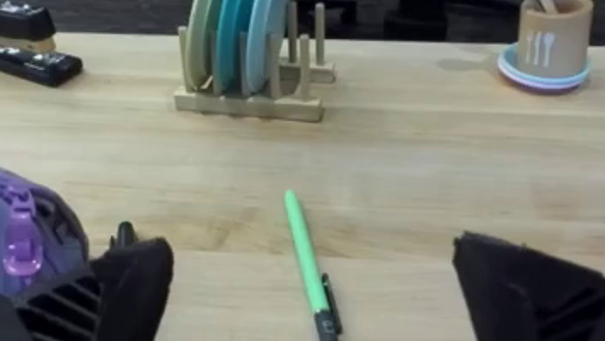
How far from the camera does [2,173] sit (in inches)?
12.86

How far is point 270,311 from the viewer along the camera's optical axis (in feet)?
1.195

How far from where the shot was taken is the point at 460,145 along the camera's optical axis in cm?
49.5

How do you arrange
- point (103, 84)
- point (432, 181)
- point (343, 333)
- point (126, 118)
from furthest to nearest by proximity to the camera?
point (103, 84) > point (126, 118) > point (432, 181) > point (343, 333)

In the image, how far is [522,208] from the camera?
0.433m

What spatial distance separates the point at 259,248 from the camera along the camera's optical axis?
0.405 meters

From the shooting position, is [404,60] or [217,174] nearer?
[217,174]

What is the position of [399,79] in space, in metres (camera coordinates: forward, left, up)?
(0.582, -0.090, 0.084)

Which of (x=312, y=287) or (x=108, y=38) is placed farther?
(x=108, y=38)

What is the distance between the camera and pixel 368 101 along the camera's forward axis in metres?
0.552

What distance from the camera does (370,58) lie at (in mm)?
613

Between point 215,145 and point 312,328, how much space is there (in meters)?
0.197

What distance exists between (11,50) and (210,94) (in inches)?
8.61

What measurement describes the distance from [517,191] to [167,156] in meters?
0.265

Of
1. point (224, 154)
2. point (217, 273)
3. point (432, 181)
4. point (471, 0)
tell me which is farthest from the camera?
point (471, 0)

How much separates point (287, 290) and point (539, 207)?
191mm

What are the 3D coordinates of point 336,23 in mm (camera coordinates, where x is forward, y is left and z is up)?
(2632, -142, 613)

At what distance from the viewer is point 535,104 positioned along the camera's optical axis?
1.785 ft

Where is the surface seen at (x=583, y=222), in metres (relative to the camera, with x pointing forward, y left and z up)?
(0.421, -0.191, -0.036)

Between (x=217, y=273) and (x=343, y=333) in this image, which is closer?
(x=343, y=333)

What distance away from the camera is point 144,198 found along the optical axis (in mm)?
449

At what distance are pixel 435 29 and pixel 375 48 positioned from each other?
0.909 metres

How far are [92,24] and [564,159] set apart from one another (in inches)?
104.29
